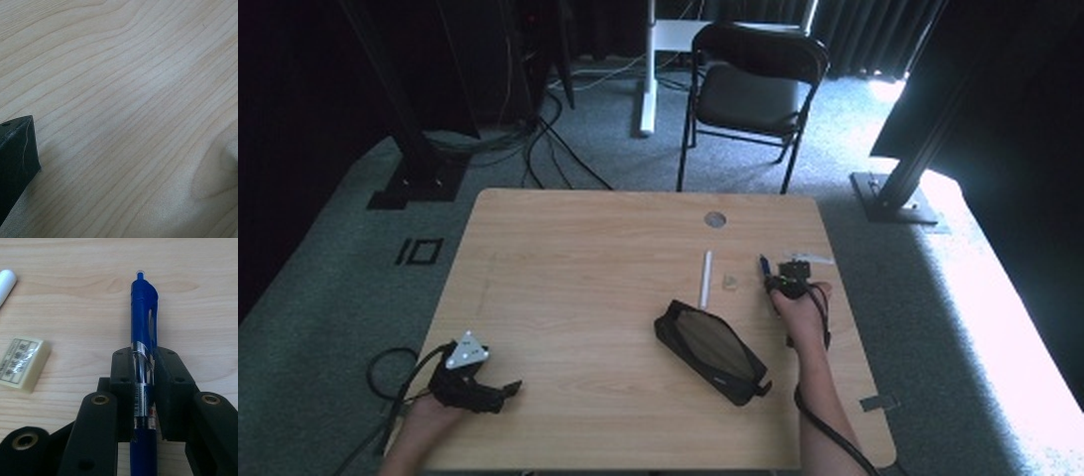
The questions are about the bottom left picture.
The breadth of the small pale eraser at [20, 362] is about 0.023 metres.
The distance from the camera to the small pale eraser at [20, 362] is 0.126 metres.
Along the camera's viewing axis, the blue pen at [143, 301] is 0.108 metres out.
